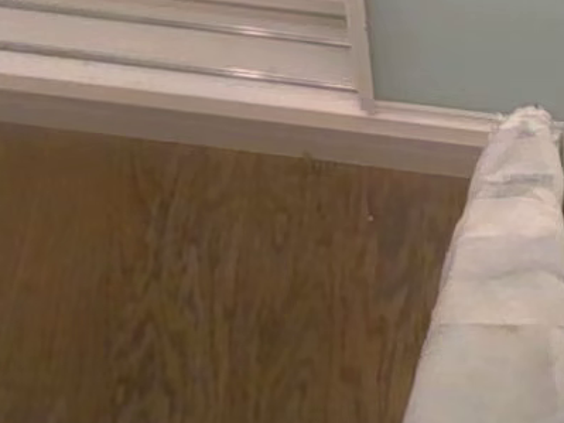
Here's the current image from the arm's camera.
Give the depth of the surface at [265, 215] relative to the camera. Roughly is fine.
The camera is 77 centimetres from the surface at [265, 215].
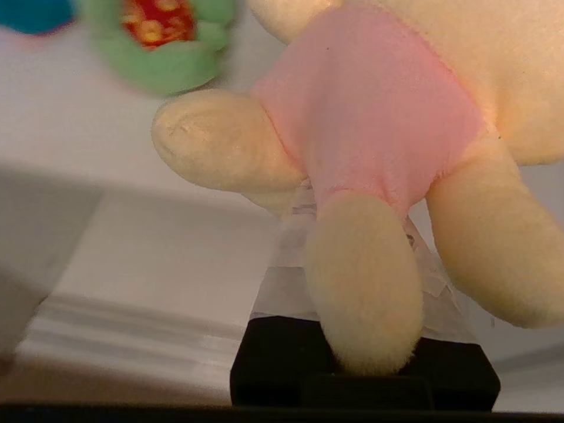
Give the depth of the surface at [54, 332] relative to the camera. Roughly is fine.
The camera is 68 centimetres from the surface at [54, 332].
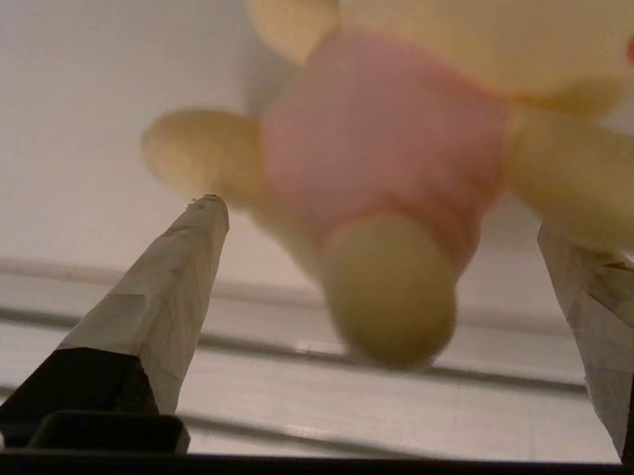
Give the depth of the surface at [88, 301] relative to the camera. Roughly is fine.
The camera is 21 centimetres from the surface at [88, 301].
